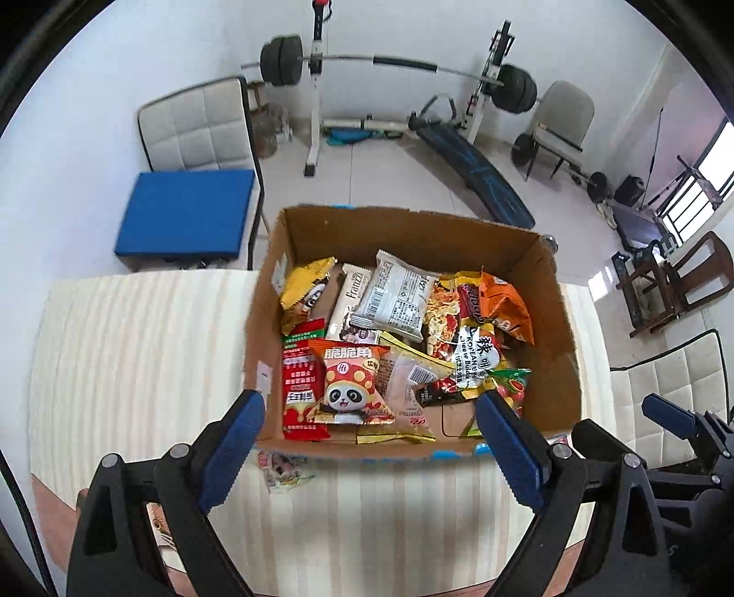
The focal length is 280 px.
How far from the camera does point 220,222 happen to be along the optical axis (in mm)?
661

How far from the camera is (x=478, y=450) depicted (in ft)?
0.648

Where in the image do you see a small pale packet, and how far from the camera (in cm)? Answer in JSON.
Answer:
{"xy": [285, 471], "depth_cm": 26.5}

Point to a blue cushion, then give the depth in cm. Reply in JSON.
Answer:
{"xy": [188, 211], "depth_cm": 63.6}

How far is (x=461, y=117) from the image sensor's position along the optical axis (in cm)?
144.6

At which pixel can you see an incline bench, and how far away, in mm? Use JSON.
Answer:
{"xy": [482, 175], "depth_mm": 1302}

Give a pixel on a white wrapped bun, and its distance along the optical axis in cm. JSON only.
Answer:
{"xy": [395, 297], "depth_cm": 31.1}

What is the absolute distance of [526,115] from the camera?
1.417 meters

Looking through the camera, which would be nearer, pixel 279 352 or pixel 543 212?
pixel 279 352

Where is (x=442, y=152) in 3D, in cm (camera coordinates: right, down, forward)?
(40.6, -86.6, 134.3)

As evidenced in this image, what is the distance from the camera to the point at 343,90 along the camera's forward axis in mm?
1330

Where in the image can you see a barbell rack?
(316,60)

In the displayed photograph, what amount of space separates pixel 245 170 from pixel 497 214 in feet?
3.808

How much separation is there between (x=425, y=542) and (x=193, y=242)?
79.6cm

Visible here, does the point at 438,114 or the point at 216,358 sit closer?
the point at 216,358

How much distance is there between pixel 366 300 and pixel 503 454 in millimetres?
241

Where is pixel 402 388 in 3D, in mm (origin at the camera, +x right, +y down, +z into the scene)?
(32, 76, 266)

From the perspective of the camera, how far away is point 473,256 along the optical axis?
354 millimetres

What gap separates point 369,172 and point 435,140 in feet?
1.399

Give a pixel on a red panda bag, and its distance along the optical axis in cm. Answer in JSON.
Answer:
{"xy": [350, 386], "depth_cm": 25.3}

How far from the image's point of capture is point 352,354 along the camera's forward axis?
27.1 cm

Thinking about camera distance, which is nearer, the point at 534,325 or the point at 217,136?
the point at 534,325

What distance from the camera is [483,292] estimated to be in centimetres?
30.7
